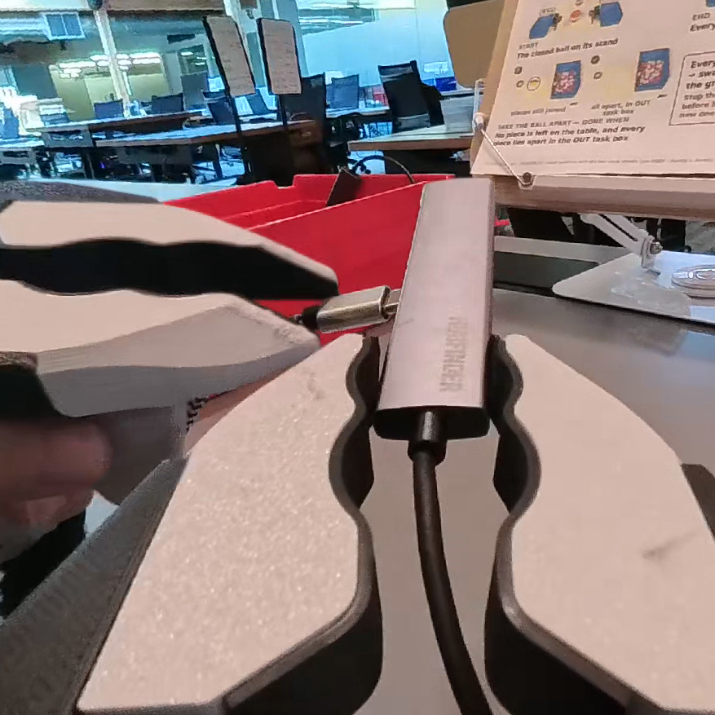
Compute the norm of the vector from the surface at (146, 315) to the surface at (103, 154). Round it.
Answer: About 504 cm apart.
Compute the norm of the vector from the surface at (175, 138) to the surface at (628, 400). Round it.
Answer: About 347 cm apart.
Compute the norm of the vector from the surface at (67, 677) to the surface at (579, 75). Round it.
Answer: About 50 cm apart.
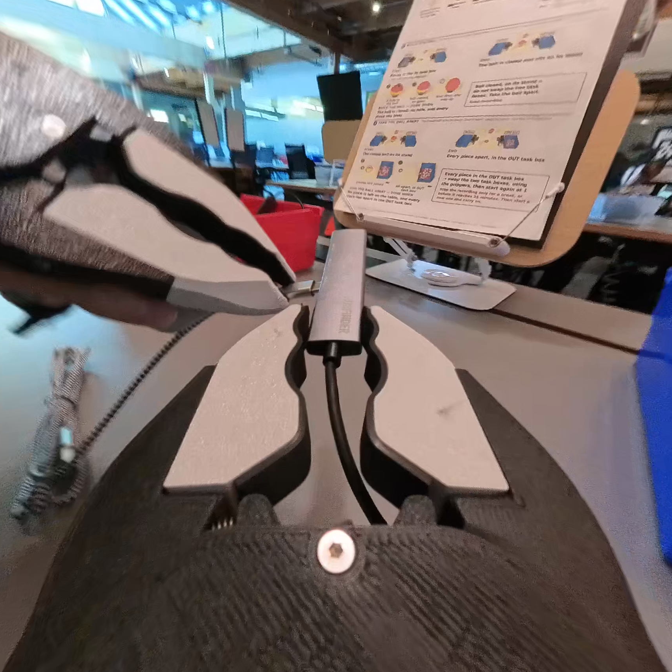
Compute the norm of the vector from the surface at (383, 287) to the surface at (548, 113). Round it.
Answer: About 29 cm apart.
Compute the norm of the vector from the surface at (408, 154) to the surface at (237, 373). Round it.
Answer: About 47 cm apart.
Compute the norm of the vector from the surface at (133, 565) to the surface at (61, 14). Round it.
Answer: About 765 cm apart.
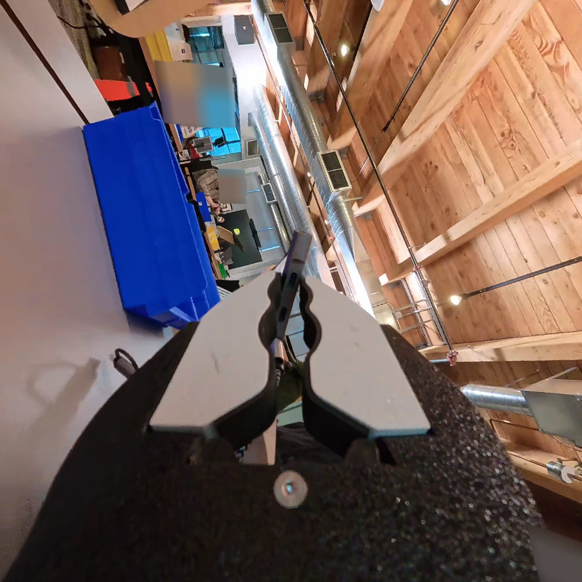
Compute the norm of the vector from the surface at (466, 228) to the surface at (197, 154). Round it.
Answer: About 395 cm apart.
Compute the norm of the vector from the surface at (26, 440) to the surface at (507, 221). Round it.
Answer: About 339 cm apart.
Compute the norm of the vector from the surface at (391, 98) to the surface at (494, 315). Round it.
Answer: About 297 cm apart.
